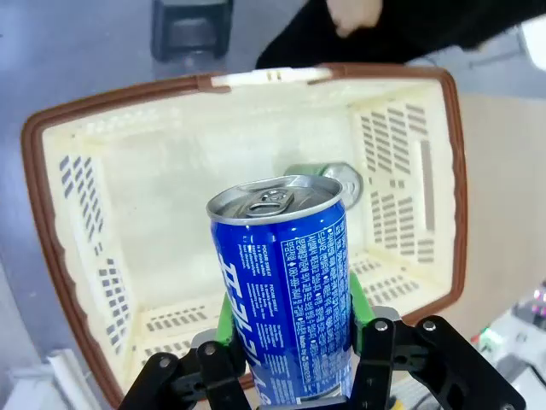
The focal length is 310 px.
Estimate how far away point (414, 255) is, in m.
0.381
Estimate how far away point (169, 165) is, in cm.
37.7
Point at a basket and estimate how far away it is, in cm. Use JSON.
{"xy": [125, 166], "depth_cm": 35.9}
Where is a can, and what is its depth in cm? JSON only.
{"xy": [279, 228], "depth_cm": 9.4}
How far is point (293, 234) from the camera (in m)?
0.095
